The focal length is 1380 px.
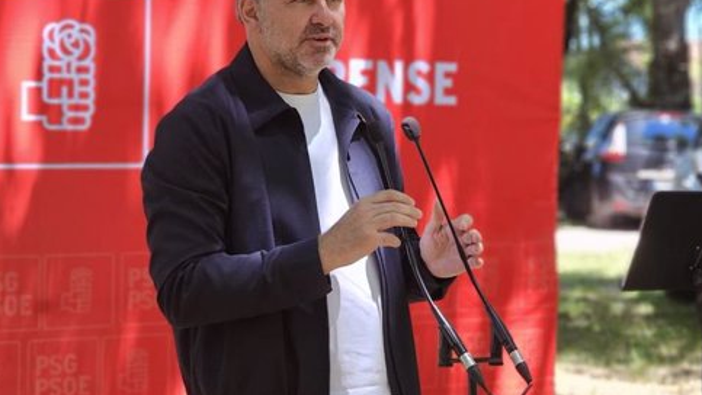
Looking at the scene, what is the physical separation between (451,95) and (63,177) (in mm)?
1731

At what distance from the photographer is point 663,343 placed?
10.7 metres

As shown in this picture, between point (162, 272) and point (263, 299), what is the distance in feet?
0.78

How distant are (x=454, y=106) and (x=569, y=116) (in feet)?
125

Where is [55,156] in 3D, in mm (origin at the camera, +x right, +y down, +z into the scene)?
(-1195, -168, 5597)

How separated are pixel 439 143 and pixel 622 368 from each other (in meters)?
4.21

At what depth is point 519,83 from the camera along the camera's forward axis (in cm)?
620

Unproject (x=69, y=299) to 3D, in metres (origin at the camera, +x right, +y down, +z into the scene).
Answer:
(-1.15, 0.42, 5.64)

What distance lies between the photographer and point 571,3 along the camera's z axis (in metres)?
25.1

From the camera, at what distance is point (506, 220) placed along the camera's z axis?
6225 millimetres

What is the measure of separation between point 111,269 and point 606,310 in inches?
297

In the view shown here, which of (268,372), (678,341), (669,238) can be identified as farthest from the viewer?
(678,341)

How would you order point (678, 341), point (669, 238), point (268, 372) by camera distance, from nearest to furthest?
point (268, 372) → point (669, 238) → point (678, 341)

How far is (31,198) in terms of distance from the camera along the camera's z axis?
18.3ft

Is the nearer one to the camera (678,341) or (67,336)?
(67,336)

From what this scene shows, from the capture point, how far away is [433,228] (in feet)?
10.4

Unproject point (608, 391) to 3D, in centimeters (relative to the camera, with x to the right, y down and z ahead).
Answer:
(167, 126, 900)

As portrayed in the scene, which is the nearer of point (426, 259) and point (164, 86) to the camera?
point (426, 259)

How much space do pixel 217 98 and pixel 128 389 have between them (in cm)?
300

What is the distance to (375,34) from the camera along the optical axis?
6.02 m

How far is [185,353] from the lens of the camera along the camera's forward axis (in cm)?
309

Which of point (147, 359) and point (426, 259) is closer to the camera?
point (426, 259)

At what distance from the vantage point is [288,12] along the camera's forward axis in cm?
303
